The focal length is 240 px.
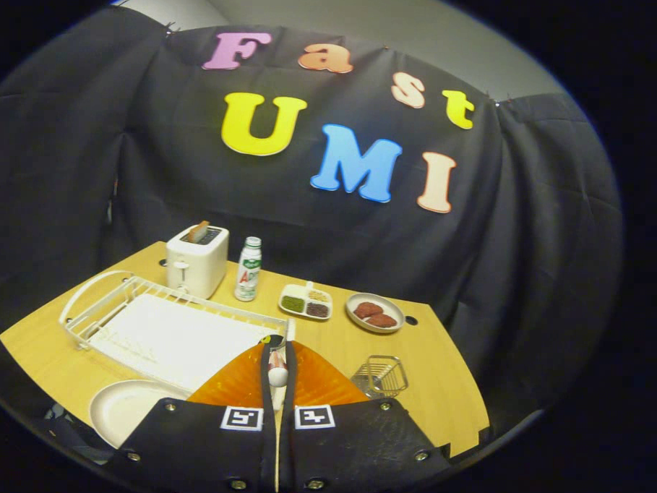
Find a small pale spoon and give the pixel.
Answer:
(277, 376)

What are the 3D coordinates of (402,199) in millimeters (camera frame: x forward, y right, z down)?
(944, 318, -220)

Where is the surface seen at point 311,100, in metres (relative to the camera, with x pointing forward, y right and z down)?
(0.778, -0.031, -0.667)

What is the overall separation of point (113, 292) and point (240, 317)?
1.017 ft

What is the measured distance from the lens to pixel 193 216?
0.824 meters

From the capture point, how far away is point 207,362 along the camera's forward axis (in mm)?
355

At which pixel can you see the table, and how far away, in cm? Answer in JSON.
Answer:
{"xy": [434, 387], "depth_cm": 40.9}

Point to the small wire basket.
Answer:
(380, 376)

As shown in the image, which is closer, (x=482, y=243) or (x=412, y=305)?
(x=412, y=305)

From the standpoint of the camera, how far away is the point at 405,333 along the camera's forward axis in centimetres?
62.2

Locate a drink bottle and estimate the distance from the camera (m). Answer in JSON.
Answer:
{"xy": [248, 269], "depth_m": 0.558}

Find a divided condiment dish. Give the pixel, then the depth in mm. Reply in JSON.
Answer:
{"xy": [306, 301], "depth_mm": 669}

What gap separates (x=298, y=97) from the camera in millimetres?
764

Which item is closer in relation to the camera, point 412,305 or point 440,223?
point 412,305

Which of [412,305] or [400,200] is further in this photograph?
[400,200]

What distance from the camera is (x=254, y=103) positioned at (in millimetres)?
739

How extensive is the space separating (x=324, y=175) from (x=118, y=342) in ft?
2.900

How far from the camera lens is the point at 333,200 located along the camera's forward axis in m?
0.903

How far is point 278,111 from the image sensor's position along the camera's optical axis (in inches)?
30.23

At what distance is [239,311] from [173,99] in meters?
1.018

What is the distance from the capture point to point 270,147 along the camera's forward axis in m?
0.804

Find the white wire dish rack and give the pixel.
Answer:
[160, 322]

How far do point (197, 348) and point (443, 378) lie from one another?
1.879 ft
